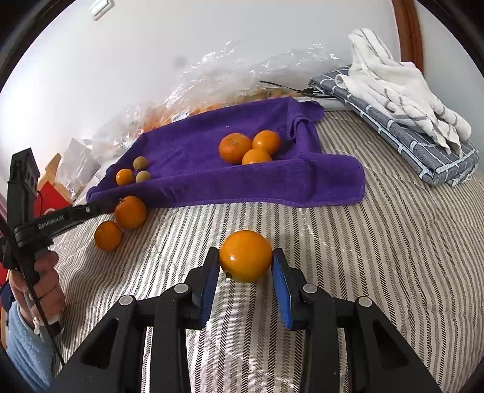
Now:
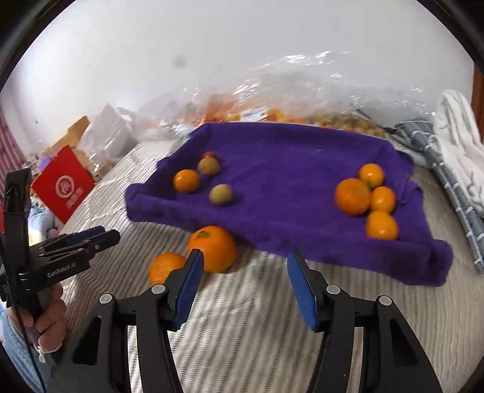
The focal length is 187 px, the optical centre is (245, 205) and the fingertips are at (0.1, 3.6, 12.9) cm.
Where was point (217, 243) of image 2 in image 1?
[131, 206]
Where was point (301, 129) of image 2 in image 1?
[212, 114]
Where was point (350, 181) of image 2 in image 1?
[231, 135]
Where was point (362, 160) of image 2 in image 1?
[265, 120]
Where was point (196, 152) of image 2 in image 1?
[135, 156]
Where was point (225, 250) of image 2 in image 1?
[137, 210]
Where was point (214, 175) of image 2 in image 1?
[145, 168]
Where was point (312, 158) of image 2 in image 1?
[220, 133]
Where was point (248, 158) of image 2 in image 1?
[171, 149]
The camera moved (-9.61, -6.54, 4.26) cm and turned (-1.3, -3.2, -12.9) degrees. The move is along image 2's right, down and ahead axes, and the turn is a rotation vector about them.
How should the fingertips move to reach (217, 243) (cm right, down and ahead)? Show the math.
Match in image 1: (131, 206)
Lens distortion: too large to triangulate
Depth: about 15.1 cm
Right of the camera = (x - centre x) * depth / focal length = (217 - 245) * 15.1 / 187 = -2.3 cm
Down from the camera = (y - centre y) * depth / focal length = (243 - 205) * 15.1 / 187 = 3.1 cm
Offset = (right, down, depth) - fingertips = (-2.3, 3.1, 15.1) - (0.1, 3.6, 12.9) = (-2.4, -0.5, 2.2) cm
Between the fingers? no
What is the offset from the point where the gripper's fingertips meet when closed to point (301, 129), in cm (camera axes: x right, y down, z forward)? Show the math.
Match in image 1: (212, 114)
Lens distortion: too large to triangulate
Depth: about 27.5 cm
Right of the camera: about 9.1 cm
Down from the camera: about -12.3 cm
Offset = (right, down, depth) - fingertips = (9.1, -12.3, 27.5) - (0.1, 3.6, 12.9) = (9.0, -15.9, 14.6) cm
Between the fingers? no
